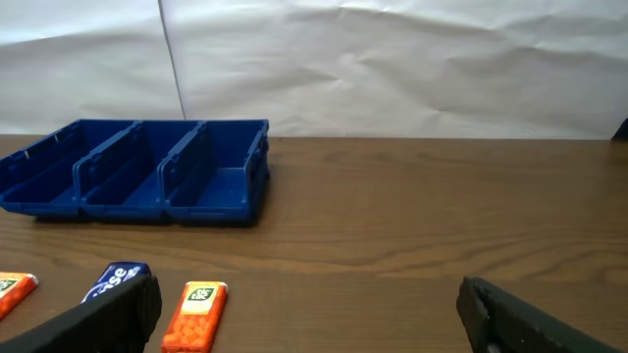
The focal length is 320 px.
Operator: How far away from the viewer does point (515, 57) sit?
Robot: 0.517 m
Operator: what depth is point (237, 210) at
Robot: 0.359 m
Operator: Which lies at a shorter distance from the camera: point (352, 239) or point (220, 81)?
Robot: point (352, 239)
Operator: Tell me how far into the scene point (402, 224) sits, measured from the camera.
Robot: 0.385 m
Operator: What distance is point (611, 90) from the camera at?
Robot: 0.538 m
